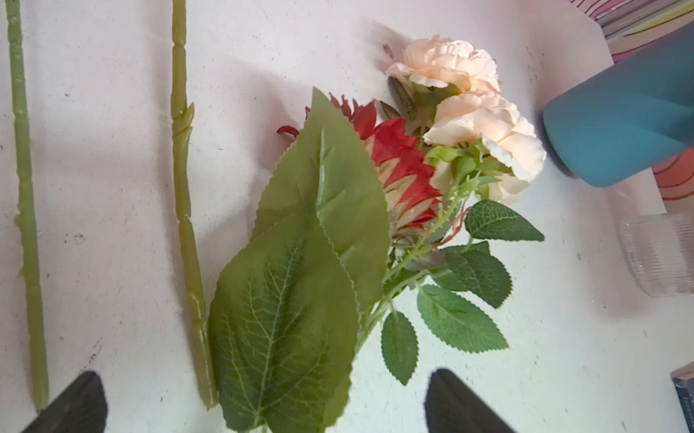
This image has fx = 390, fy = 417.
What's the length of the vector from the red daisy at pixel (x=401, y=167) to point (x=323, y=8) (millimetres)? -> ~158 mm.
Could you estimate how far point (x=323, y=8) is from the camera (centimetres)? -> ~27.5 cm.
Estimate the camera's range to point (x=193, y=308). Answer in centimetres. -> ~16.6 cm.
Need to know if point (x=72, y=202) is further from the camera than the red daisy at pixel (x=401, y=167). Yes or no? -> No.
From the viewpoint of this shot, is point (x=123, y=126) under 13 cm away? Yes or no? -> No.
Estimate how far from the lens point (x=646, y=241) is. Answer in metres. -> ~0.525 m.
